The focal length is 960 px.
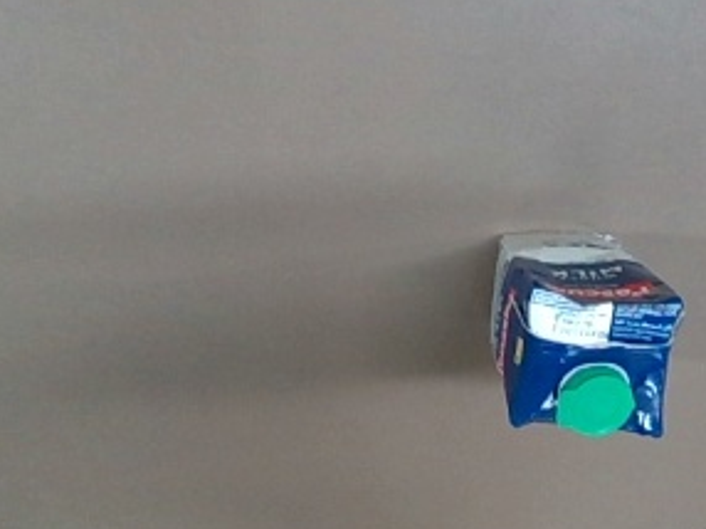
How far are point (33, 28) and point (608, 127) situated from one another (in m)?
0.37

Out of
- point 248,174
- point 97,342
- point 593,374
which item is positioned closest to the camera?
point 593,374

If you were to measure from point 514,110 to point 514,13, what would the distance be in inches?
2.35

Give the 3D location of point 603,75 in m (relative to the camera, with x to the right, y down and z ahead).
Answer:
(0.156, -0.118, 0.577)

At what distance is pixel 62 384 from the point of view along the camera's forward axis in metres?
0.68

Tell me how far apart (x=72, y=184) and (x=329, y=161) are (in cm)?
17.0

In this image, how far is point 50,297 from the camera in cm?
66.3

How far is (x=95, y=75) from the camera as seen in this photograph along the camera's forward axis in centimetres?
62.6

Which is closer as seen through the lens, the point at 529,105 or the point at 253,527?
the point at 529,105

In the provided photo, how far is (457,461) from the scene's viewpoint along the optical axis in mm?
645

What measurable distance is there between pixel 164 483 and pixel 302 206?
0.22 metres

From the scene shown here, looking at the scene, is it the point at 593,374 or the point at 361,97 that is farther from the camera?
the point at 361,97

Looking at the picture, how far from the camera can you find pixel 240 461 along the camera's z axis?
2.191ft

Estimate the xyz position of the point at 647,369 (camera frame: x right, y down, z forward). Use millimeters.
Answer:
(131, 46, 415)

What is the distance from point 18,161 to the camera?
646 millimetres

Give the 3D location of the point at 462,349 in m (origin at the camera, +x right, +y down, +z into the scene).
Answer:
(0.073, 0.055, 0.628)

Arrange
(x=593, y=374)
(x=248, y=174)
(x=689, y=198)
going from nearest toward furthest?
(x=593, y=374), (x=689, y=198), (x=248, y=174)

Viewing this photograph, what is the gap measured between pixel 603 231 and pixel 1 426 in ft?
1.41

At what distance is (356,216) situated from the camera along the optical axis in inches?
24.40

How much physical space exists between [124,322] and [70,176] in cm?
10.2

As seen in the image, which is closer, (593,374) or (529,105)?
(593,374)

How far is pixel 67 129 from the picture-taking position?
0.64m

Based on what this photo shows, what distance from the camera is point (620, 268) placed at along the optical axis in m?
0.48
